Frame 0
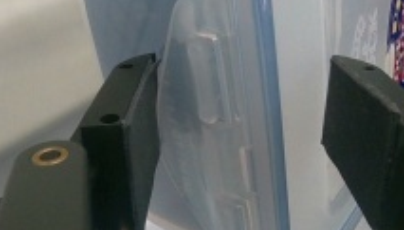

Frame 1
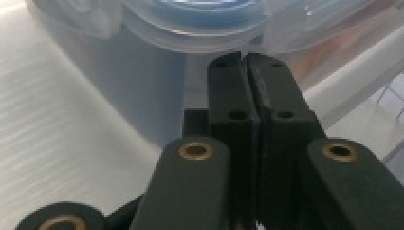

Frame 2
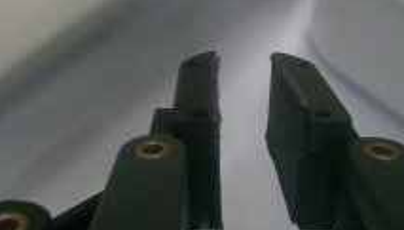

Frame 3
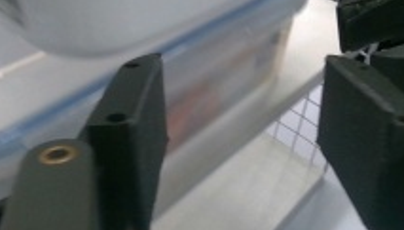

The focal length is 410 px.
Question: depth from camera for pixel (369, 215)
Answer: around 3.3 in

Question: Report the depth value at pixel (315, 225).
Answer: around 16.3 in

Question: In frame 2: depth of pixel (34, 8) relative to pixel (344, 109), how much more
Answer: around 3.0 in

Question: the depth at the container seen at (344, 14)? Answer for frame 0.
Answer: around 6.2 in

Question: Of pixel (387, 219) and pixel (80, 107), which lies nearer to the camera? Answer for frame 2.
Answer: pixel (387, 219)

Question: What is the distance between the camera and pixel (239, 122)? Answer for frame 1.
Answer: around 3.3 in

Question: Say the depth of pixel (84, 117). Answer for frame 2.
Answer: around 6.1 in

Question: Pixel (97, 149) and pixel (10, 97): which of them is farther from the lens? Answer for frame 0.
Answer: pixel (10, 97)

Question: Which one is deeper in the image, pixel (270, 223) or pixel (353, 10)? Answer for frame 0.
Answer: pixel (353, 10)

